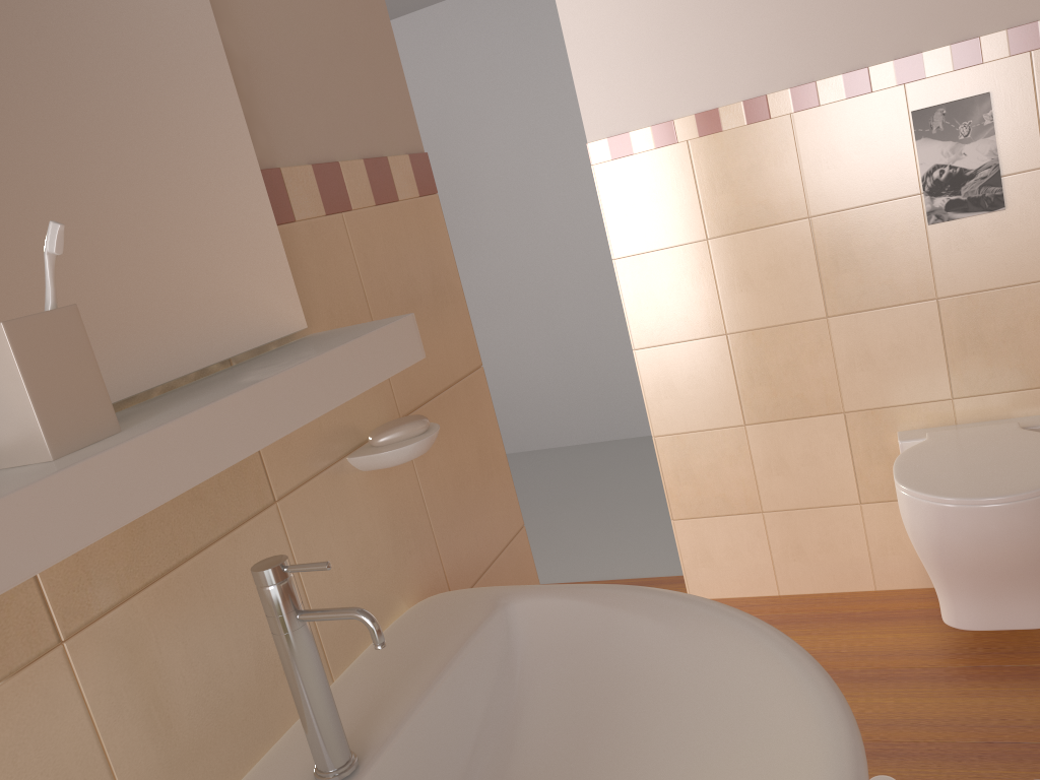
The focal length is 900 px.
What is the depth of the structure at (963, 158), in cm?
216.6
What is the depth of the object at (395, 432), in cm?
105.9
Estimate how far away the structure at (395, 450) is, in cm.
106.2
